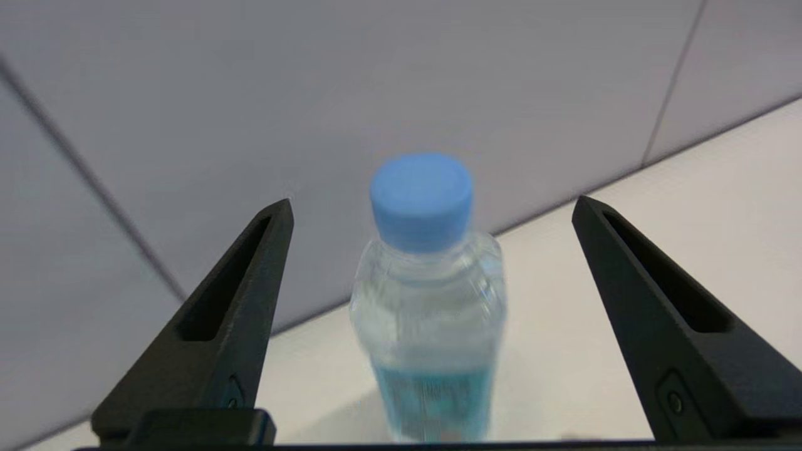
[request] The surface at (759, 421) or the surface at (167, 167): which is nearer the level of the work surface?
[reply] The surface at (167, 167)
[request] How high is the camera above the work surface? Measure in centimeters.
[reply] Approx. 24.7 cm
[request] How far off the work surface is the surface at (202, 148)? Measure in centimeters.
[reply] Approx. 15.4 cm
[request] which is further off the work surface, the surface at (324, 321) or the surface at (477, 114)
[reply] The surface at (477, 114)
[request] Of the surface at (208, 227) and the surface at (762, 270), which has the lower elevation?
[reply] The surface at (762, 270)
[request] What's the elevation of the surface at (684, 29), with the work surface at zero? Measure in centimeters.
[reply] Approx. 13.2 cm
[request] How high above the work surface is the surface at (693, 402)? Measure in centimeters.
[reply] Approx. 16.9 cm
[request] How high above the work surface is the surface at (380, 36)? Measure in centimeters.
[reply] Approx. 18.3 cm
